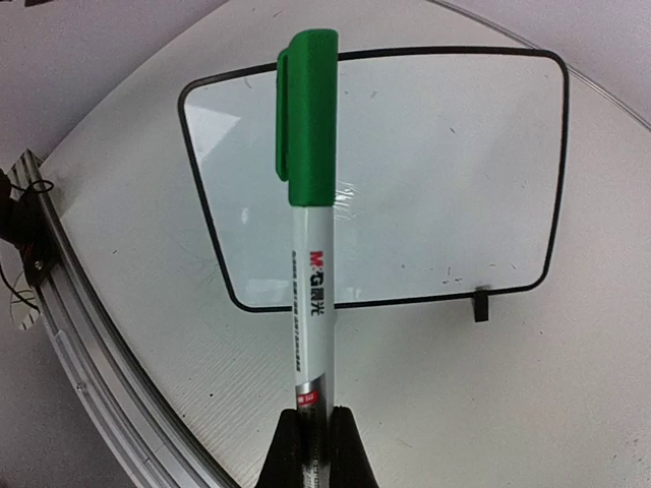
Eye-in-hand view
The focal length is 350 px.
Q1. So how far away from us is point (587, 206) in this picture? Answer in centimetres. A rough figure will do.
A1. The camera is 33 cm from point (587, 206).

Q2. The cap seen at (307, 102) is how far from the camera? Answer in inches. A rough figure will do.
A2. Estimated at 3 in.

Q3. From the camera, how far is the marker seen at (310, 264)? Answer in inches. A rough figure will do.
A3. 3 in or so.

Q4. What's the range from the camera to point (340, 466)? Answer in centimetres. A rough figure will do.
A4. 7 cm.

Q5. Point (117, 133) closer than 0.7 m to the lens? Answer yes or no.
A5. yes

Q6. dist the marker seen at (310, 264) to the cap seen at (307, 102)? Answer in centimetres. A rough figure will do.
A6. Roughly 4 cm.

